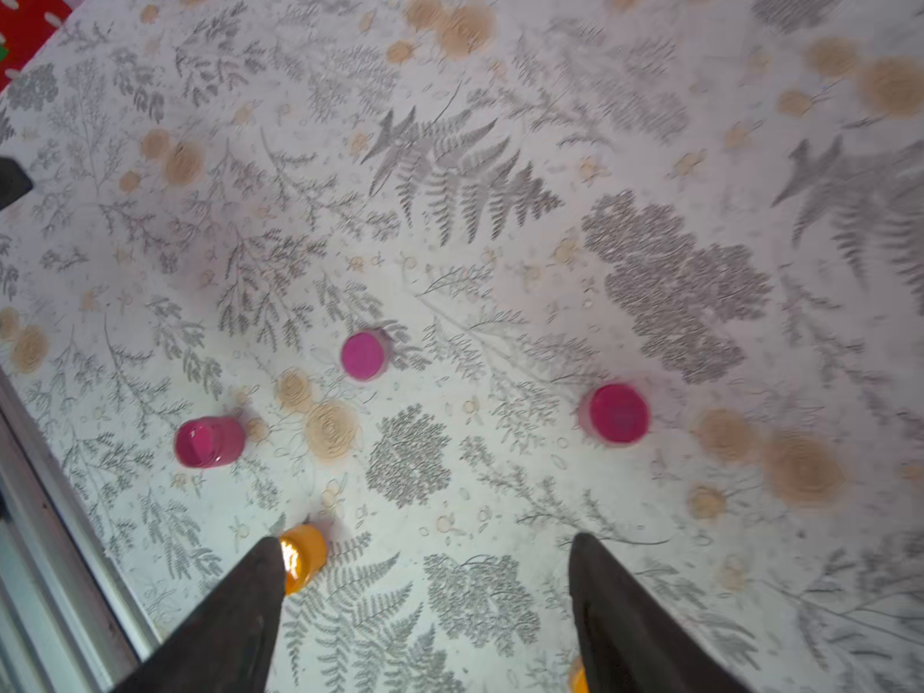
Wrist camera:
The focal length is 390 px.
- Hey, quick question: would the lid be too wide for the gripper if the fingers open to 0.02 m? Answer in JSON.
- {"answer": true}
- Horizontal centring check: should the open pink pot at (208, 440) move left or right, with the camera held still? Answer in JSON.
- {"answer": "right"}
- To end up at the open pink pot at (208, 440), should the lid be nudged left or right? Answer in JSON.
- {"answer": "left"}
